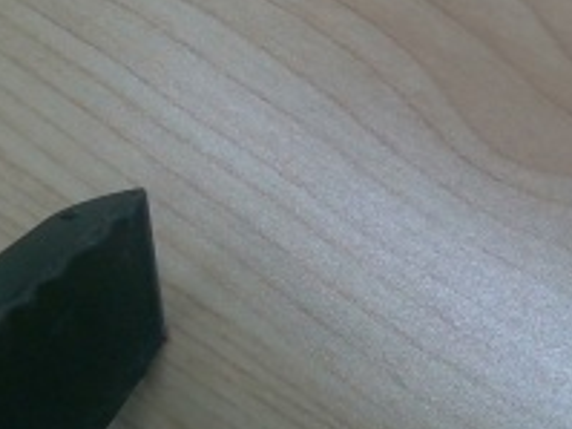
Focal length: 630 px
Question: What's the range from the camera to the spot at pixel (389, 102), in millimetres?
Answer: 113 mm or so.

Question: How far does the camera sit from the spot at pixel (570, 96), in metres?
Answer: 0.107 m or so.

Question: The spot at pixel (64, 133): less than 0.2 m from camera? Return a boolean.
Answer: True

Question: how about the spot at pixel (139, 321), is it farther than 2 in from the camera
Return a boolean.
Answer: True

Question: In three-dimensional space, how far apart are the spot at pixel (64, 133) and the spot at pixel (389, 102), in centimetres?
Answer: Close to 5.9 cm.

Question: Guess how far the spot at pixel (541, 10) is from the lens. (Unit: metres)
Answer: Estimated at 0.115 m.

